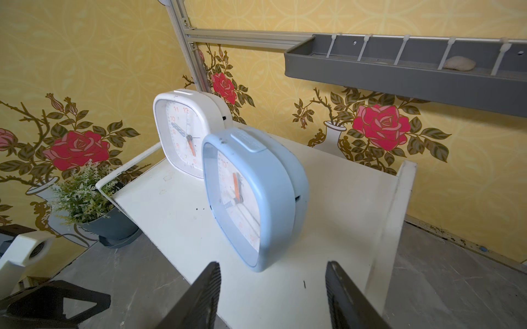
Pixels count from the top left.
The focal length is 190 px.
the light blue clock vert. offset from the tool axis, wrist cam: up by 28 millimetres
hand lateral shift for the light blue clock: left by 8 millimetres
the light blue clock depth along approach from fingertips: 32 millimetres
